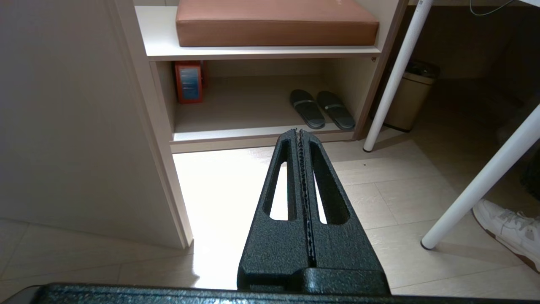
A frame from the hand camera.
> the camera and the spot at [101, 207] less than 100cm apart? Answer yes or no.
yes
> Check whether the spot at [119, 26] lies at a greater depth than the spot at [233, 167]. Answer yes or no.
no
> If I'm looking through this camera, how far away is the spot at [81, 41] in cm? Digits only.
42.1
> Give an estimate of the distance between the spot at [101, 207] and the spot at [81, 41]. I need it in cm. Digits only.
51.7
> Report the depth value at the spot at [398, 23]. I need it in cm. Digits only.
92.1
